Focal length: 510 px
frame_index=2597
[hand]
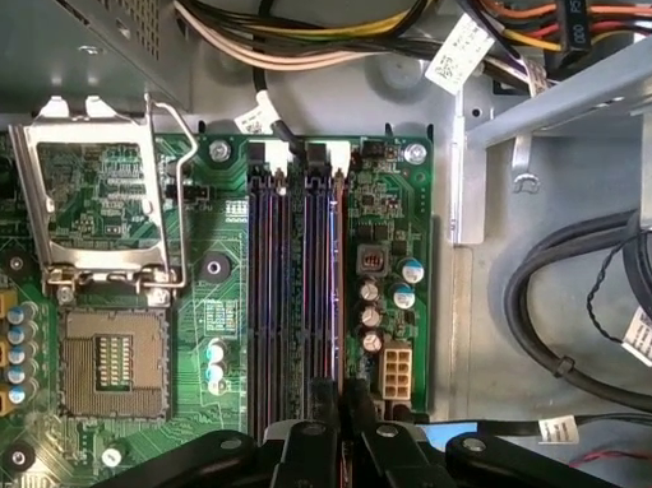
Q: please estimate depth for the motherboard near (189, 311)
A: around 18.8 cm
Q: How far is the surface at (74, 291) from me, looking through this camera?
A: around 18.3 cm
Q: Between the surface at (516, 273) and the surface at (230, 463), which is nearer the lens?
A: the surface at (230, 463)
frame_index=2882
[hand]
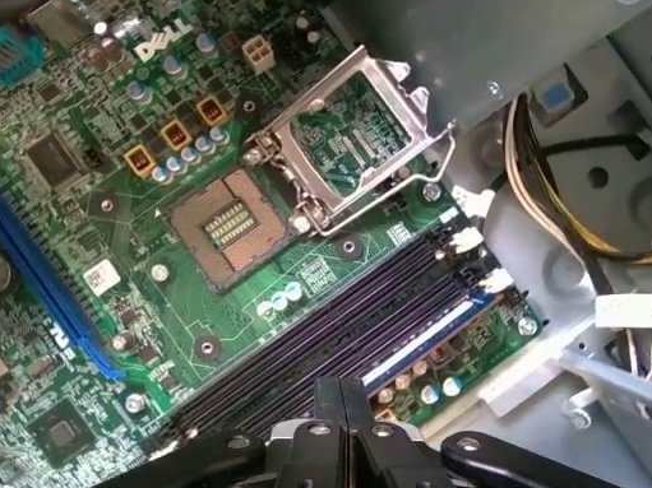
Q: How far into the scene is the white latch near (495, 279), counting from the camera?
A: around 20.6 cm
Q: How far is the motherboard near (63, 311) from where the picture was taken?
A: around 20.2 cm
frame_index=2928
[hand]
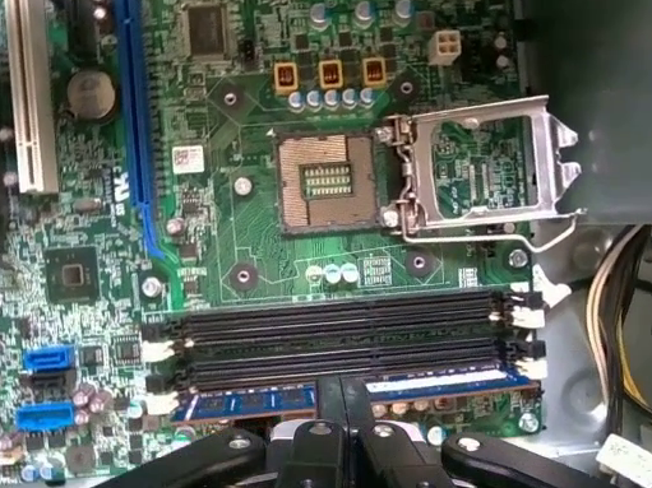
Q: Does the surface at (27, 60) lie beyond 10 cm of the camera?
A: yes
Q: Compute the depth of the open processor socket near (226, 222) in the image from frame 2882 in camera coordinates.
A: around 21.6 cm
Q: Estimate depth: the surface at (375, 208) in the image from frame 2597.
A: around 18.9 cm
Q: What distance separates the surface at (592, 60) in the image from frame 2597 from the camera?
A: around 17.7 cm
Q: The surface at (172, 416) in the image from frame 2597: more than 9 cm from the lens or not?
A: yes
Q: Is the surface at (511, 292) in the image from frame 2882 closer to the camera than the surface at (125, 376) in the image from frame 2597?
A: no
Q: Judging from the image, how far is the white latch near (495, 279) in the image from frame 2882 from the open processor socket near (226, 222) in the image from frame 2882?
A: around 11.4 cm
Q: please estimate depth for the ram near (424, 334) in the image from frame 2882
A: around 20.0 cm
